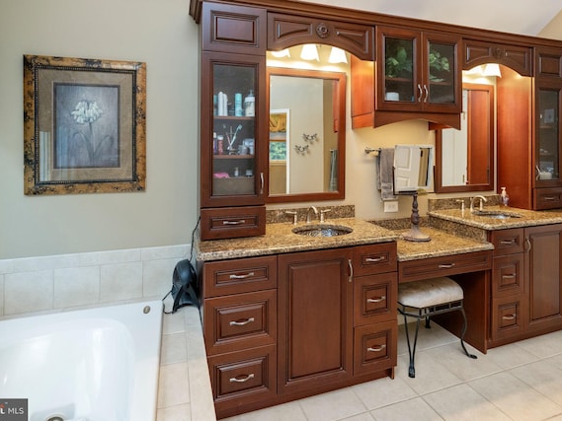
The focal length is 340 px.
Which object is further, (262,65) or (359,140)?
(359,140)

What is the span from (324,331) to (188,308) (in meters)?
0.81

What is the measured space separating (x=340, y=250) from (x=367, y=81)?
1.20 m

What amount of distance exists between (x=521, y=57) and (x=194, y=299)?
9.97ft

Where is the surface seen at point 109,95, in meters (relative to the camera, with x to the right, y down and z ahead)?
(-1.01, -0.68, 1.97)

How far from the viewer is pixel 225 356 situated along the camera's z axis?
1.74m

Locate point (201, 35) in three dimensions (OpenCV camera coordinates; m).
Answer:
(-0.43, -0.94, 1.82)

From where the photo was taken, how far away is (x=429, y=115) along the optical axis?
7.89ft

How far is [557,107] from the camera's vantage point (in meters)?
2.90

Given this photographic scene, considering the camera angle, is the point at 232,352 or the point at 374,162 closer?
the point at 232,352

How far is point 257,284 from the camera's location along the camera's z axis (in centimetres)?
177

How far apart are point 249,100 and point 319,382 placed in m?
1.67

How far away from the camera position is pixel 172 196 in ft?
7.05

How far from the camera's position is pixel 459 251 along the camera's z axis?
2.22 meters

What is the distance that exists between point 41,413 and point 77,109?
5.11 ft

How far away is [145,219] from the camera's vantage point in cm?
211

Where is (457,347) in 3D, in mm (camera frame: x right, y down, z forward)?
(1288, 1001, 2496)

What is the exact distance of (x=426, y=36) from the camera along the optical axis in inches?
91.8

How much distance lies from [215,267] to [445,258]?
1.48 meters

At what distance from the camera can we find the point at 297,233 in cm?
223

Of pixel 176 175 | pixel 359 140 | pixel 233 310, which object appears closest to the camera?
pixel 233 310

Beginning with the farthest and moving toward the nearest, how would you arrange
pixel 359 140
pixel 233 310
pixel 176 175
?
pixel 359 140, pixel 176 175, pixel 233 310

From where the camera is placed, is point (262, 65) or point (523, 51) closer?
point (262, 65)
